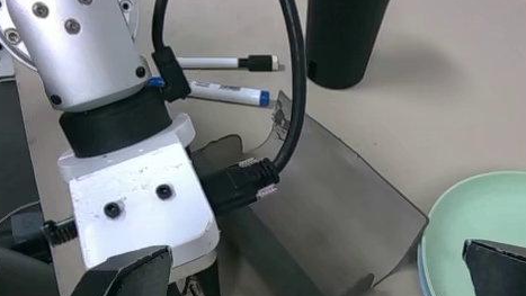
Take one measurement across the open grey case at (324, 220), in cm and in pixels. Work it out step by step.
True size ≈ 10.4 cm
Endpoints: (268, 282), (372, 168)
Size in pixels = sqrt((372 - 268)^2 + (282 - 168)^2) = 154 px
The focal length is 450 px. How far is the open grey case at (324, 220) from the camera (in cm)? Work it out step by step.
Distance = focal length * true size / size in pixels = 450 * 10.4 / 154 = 30.4 cm
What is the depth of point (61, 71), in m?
0.188
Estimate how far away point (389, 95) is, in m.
0.411
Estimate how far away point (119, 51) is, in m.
0.195
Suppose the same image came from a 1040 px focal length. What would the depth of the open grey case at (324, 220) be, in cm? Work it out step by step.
Distance = focal length * true size / size in pixels = 1040 * 10.4 / 154 = 70.2 cm
